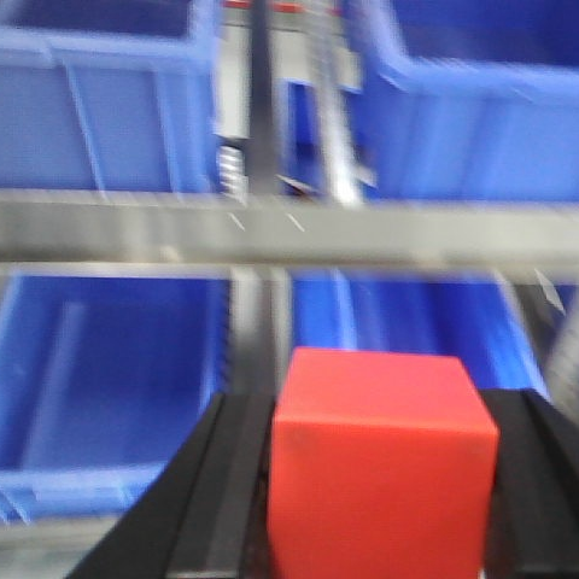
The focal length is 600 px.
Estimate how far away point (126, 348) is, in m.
1.07
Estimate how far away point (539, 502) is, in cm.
8.7
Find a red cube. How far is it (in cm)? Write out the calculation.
Location: (385, 443)
Endpoints: (272, 462), (493, 474)
Apparent span = √((493 − 272)² + (474 − 462)²) = 221 px
Real span ≈ 3.3 cm
Depth = focal length × real span / apparent span = 600 × 3.3 / 221 = 9.0 cm
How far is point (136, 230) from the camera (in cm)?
61.4
